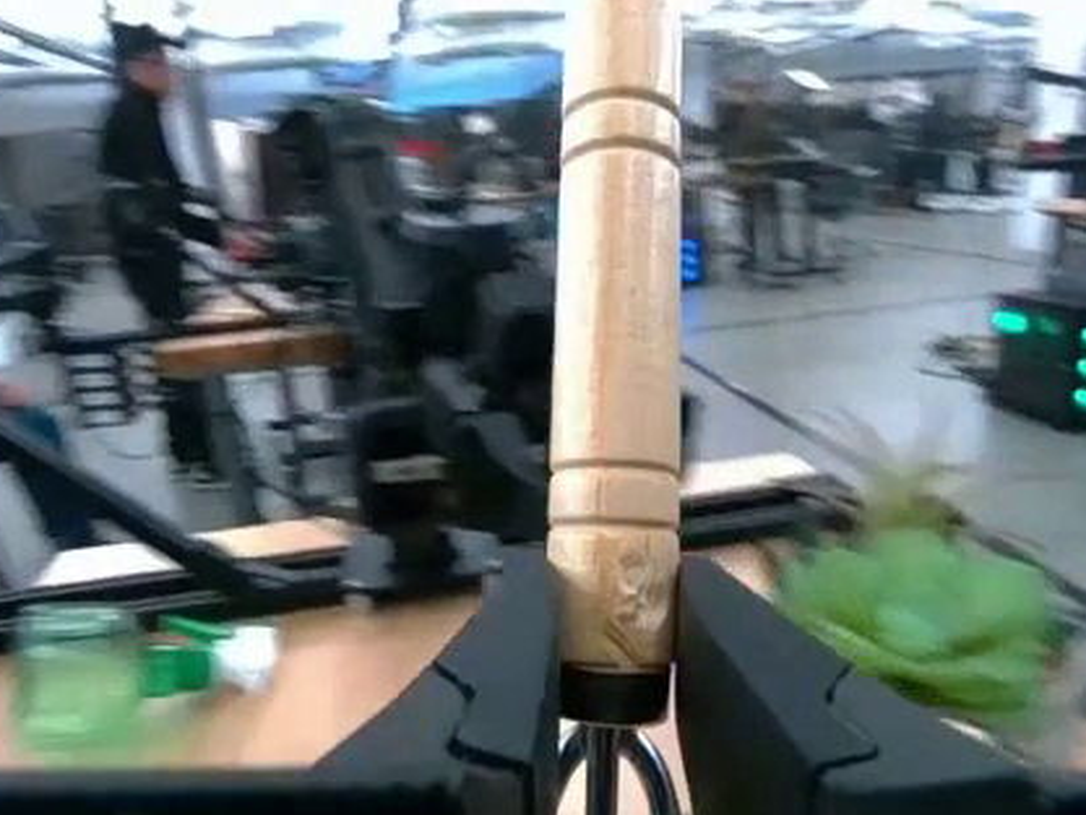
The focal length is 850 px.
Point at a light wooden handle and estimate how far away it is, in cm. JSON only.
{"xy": [618, 303], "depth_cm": 10.5}
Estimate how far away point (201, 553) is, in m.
0.645
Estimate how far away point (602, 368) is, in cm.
10.3
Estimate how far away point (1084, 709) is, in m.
0.315
